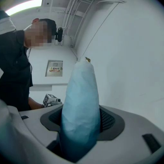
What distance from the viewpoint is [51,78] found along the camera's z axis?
44.36 inches

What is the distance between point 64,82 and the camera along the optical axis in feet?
3.962

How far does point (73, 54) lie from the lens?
5.396ft

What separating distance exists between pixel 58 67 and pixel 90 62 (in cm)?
98.9

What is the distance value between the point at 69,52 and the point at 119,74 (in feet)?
5.808

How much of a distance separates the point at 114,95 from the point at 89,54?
853 millimetres

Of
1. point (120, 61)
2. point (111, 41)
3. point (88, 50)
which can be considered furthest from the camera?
point (88, 50)

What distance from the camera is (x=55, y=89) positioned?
1.143 m

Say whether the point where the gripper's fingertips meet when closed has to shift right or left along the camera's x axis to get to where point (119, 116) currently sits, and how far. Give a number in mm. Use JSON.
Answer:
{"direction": "right", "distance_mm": 61}

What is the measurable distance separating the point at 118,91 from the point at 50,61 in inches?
69.94

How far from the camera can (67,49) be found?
1.612 meters

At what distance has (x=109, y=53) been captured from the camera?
48.7 cm

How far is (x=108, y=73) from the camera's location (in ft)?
1.762

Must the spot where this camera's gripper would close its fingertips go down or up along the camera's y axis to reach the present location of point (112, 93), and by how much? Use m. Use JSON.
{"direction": "down", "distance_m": 0.079}

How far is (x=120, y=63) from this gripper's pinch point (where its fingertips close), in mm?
536

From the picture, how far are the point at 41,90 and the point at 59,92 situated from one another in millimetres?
504

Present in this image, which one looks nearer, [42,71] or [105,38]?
[105,38]

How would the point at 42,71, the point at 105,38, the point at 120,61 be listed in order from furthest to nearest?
the point at 42,71 → the point at 105,38 → the point at 120,61

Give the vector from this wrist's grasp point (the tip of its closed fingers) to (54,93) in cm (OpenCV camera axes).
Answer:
(-69.6, 22.5, 99.9)

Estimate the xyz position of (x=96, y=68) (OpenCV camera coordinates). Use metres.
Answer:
(0.227, -0.222, 0.756)

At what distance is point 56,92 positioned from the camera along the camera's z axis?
113.3 cm

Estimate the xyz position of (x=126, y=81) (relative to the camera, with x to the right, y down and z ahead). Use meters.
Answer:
(0.402, -0.006, 0.351)

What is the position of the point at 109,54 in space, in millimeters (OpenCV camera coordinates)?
(335, -337, 500)

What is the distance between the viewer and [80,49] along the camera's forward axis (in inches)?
52.25

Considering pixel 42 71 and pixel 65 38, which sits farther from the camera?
pixel 65 38

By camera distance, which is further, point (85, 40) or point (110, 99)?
point (85, 40)

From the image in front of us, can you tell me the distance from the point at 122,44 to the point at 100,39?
0.416 m
